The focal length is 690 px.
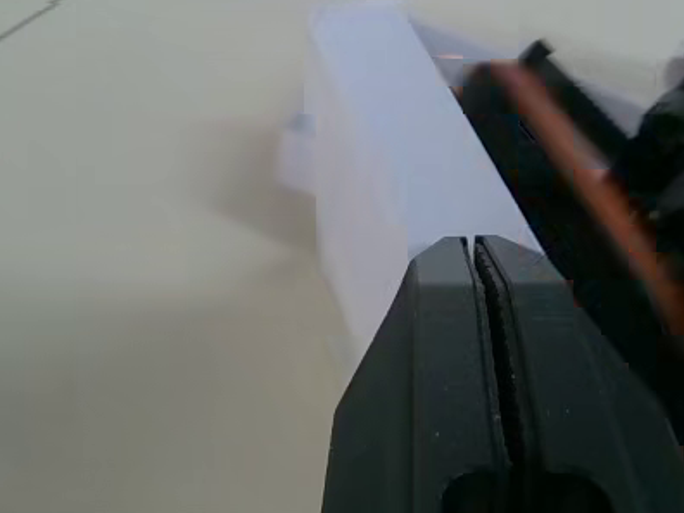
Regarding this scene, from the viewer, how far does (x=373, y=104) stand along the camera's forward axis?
0.131 m

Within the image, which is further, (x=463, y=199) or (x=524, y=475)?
(x=463, y=199)

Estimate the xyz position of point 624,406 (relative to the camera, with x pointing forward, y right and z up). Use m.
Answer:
(0.062, 0.026, -0.014)

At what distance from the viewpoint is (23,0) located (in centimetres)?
24.0

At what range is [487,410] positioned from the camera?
0.204ft

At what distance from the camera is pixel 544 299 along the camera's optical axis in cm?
7.3

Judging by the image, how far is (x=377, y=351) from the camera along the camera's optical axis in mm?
73

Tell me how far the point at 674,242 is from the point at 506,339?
0.302ft

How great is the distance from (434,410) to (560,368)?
0.013 m

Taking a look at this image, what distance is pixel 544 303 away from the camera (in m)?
0.073

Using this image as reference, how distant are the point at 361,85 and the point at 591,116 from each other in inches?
2.88

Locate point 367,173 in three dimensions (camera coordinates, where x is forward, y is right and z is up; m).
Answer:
(0.126, 0.005, 0.015)

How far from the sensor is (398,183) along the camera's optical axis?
0.115 metres

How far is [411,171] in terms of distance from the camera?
4.60 inches

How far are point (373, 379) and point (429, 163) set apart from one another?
58mm

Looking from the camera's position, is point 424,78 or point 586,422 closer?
point 586,422

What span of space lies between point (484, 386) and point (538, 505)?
0.011 m

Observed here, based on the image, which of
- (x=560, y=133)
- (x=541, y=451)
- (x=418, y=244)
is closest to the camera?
(x=541, y=451)

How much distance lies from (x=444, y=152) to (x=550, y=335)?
58 millimetres

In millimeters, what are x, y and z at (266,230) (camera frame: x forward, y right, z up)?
(192, -21, 7)

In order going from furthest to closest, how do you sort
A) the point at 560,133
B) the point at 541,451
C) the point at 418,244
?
the point at 560,133 > the point at 418,244 > the point at 541,451

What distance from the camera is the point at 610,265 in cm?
14.0

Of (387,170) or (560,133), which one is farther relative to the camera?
(560,133)
